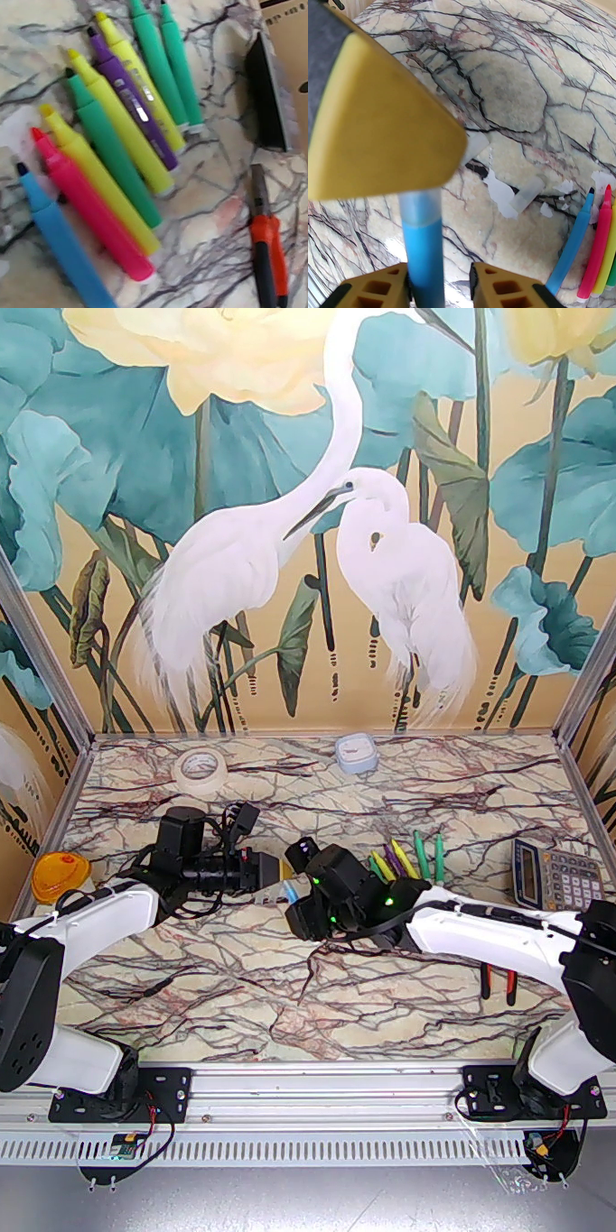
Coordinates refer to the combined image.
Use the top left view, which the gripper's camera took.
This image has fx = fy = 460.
- If I'm looking through this camera, how far away is the spot at pixel x=59, y=85?
- The spot at pixel x=59, y=85 appears at a camera distance of 27.1 centimeters.
- Depth comparison between the spot at pixel x=129, y=204 and the spot at pixel x=204, y=239: which is farther?
- Of the spot at pixel x=129, y=204 and the spot at pixel x=204, y=239, the one farther from the camera is the spot at pixel x=204, y=239.
- what is distance of the spot at pixel x=63, y=86 to the camera
- In this image, the depth of the spot at pixel x=63, y=86 is roughly 27.3 centimeters.
- Which of these two is further from the camera: the spot at pixel x=306, y=69, the spot at pixel x=216, y=303?
- Out of the spot at pixel x=306, y=69 and the spot at pixel x=216, y=303, the one further from the camera is the spot at pixel x=306, y=69.
- What's the camera depth reading for the spot at pixel x=168, y=215?
- The spot at pixel x=168, y=215 sits 33.5 centimeters from the camera.
- If I drew a straight line from the spot at pixel x=59, y=85 to the spot at pixel x=306, y=69, how long would it be?
- The distance separating the spot at pixel x=59, y=85 and the spot at pixel x=306, y=69 is roughly 53.4 centimeters.
